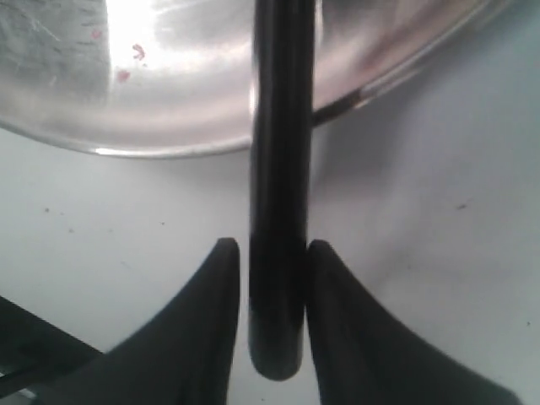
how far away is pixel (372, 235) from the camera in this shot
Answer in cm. 13.3 centimetres
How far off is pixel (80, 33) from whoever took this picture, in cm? 12.3 centimetres
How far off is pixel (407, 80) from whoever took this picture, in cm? 10.8 centimetres
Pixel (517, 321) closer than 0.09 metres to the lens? no
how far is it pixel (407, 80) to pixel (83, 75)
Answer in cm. 9.5 centimetres
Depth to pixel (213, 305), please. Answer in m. 0.082 metres
